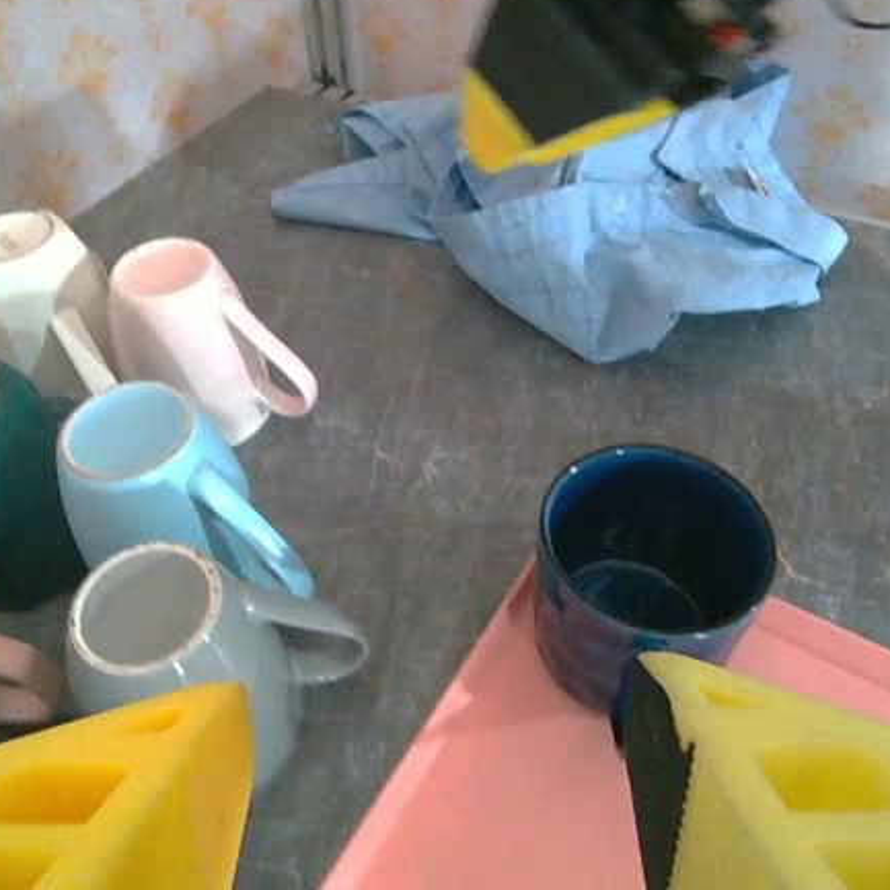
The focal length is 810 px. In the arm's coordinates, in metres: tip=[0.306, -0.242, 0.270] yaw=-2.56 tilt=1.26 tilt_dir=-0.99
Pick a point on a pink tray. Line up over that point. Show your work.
Pink tray: at (506, 796)
Spot straight below the gripper: below the image
Error right in the image ≈ 0.025 m
Error up in the image ≈ 0.079 m
Image right, in the arm's axes = (cos(yaw), sin(yaw)) = (cos(-2.56), sin(-2.56)) = (-0.836, -0.549)
Image up, in the arm's axes = (-sin(yaw), cos(yaw)) = (0.549, -0.836)
Move = error right × image right + error up × image up = 0.025 × (-0.836, -0.549) + 0.079 × (0.549, -0.836) = (0.022, -0.080) m
Goal = tip + move = (0.306, -0.242) + (0.022, -0.080) = (0.328, -0.322) m
Distance to move = √(0.022² + (-0.080)²) = 0.083 m
Already lined up (within 0.02 m)? 0.083 ≥ 0.02, so no
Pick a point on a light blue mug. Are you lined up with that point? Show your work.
Light blue mug: at (151, 473)
Spot straight below the gripper: below the image
Error right in the image ≈ -0.114 m
Error up in the image ≈ 0.165 m
Image right, in the arm's axes = (cos(yaw), sin(yaw)) = (cos(-2.56), sin(-2.56)) = (-0.836, -0.549)
Image up, in the arm's axes = (-sin(yaw), cos(yaw)) = (0.549, -0.836)
Move = error right × image right + error up × image up = -0.114 × (-0.836, -0.549) + 0.165 × (0.549, -0.836) = (0.186, -0.075) m
Goal = tip + move = (0.306, -0.242) + (0.186, -0.075) = (0.492, -0.317) m
Distance to move = √(0.186² + (-0.075)²) = 0.201 m
Lined up (within 0.02 m)? 0.201 ≥ 0.02, so no
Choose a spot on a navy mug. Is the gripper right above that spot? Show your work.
Navy mug: at (656, 555)
Spot straight below the gripper: below the image
Error right in the image ≈ 0.099 m
Error up in the image ≈ 0.176 m
Image right, in the arm's axes = (cos(yaw), sin(yaw)) = (cos(-2.56), sin(-2.56)) = (-0.836, -0.549)
Image up, in the arm's axes = (-sin(yaw), cos(yaw)) = (0.549, -0.836)
Move = error right × image right + error up × image up = 0.099 × (-0.836, -0.549) + 0.176 × (0.549, -0.836) = (0.014, -0.201) m
Goal = tip + move = (0.306, -0.242) + (0.014, -0.201) = (0.320, -0.443) m
Distance to move = √(0.014² + (-0.201)²) = 0.201 m
Lined up (within 0.02 m)? 0.201 ≥ 0.02, so no
